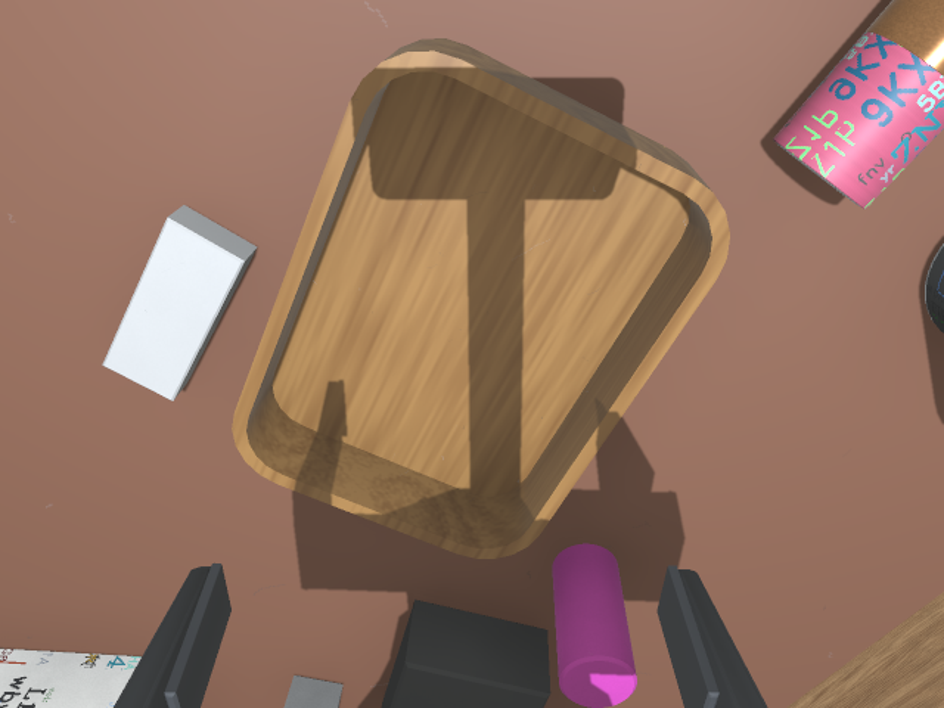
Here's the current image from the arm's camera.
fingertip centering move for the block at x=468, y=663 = 0.005 metres right, 0.163 metres down
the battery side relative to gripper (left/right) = Right
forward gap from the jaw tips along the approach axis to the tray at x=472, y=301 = 0.134 metres
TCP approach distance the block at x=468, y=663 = 0.101 metres
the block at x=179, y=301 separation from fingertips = 0.158 metres
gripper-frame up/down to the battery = 0.062 metres up
